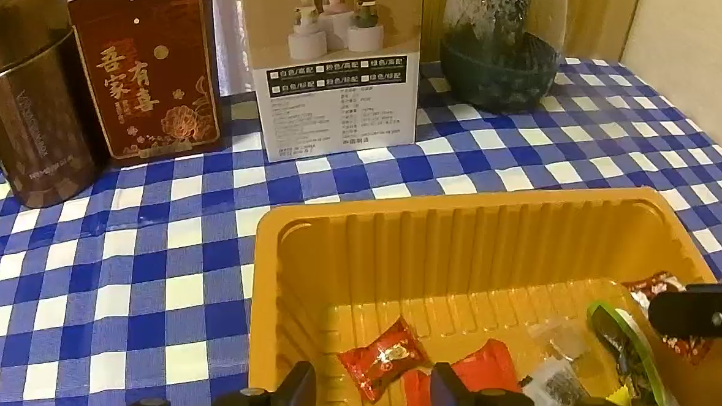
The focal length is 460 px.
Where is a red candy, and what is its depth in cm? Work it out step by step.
Location: (385, 357)
Edges: (353, 381), (419, 341)
Size in pixels = √((419 - 353)² + (381 - 341)²) = 77 px
Real size ≈ 4.4 cm
Depth = focal length × real size / size in pixels = 460 × 4.4 / 77 = 26.3 cm
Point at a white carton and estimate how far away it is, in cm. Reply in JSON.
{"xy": [336, 45], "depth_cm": 31.6}
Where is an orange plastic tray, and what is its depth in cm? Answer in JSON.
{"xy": [449, 201], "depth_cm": 26.7}
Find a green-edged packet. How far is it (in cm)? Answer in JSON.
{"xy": [627, 357], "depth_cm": 24.5}
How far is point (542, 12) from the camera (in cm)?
36.0
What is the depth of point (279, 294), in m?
0.227
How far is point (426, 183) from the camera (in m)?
0.370
